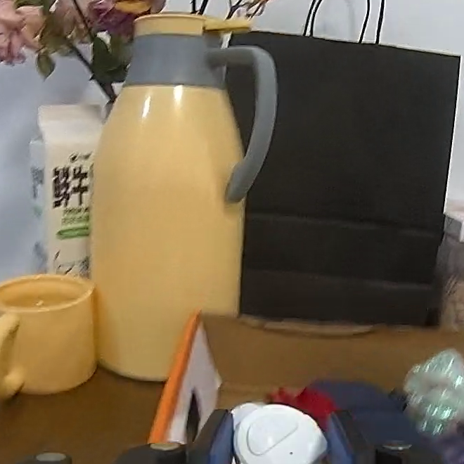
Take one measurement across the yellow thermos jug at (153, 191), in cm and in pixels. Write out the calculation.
Actual span ≈ 12.9 cm
Edges: (94, 180), (243, 209)
Span in pixels = √((243 - 94)² + (209 - 180)²) = 152 px
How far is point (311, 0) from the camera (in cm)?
58.6
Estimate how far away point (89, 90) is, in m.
0.609
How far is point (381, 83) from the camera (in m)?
0.522
